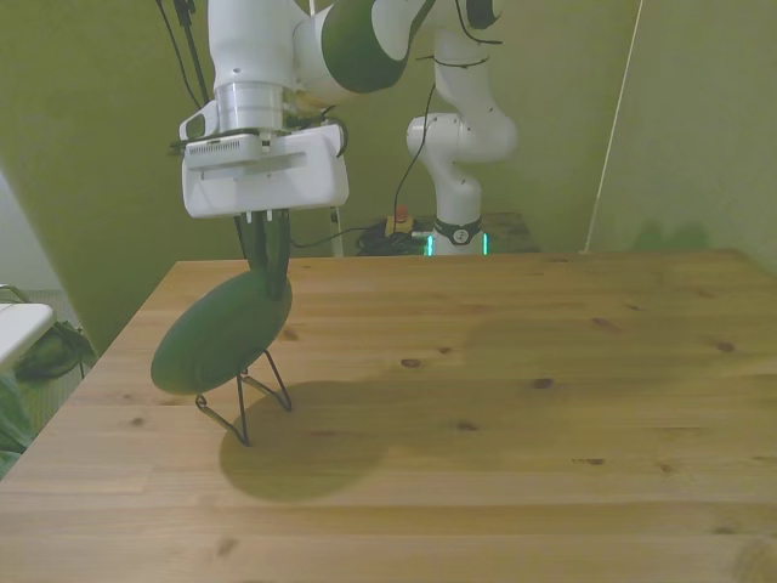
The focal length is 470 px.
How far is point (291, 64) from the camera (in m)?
0.53
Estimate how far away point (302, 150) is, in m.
0.48
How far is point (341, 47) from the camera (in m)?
0.48
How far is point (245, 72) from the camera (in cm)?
47.5
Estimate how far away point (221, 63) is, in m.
0.48
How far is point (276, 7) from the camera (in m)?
0.48
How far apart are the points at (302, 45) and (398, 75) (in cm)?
10.9
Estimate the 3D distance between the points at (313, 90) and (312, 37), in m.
0.06
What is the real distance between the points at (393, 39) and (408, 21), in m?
0.06
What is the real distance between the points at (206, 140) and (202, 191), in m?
0.06
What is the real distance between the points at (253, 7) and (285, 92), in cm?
8.3
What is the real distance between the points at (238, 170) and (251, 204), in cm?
4.0
